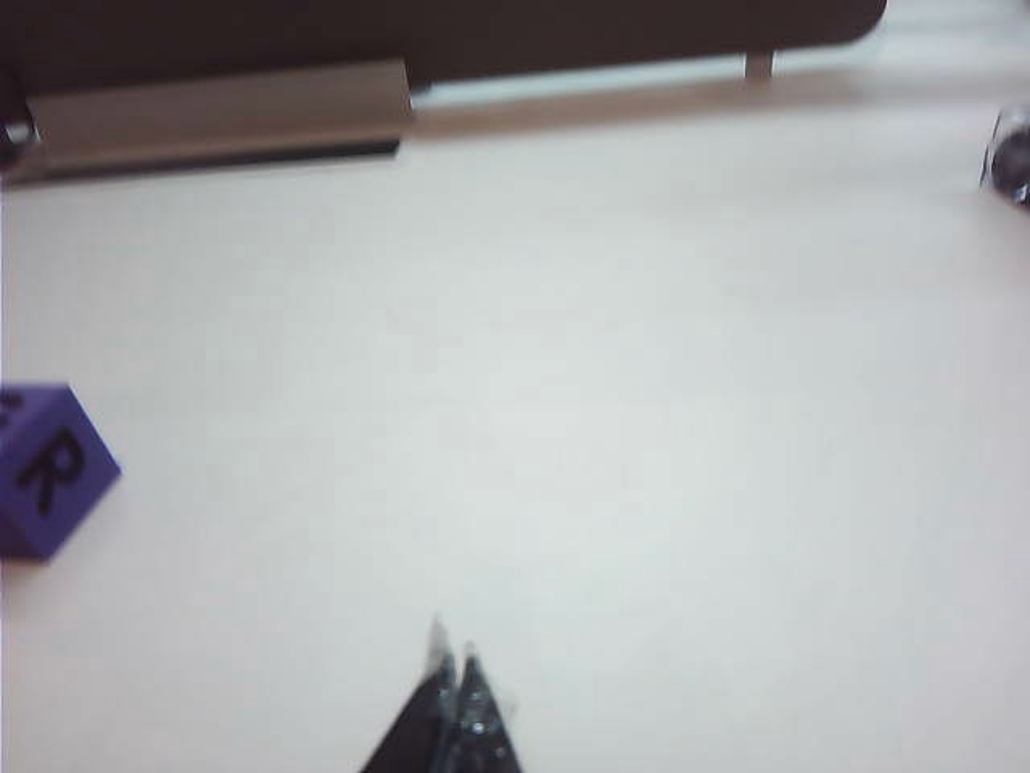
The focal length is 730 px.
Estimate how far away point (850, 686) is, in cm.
20.8
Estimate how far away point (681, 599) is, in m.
0.237
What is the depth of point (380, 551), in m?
0.268
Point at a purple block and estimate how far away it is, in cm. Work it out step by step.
Pixel: (58, 467)
Endpoints: (59, 385), (59, 546)
Size in pixels = 546 − 385 = 161 px
Physical size ≈ 6.2 cm
Distance = focal length × physical size / size in pixels = 730 × 6.2 / 161 = 28.1 cm
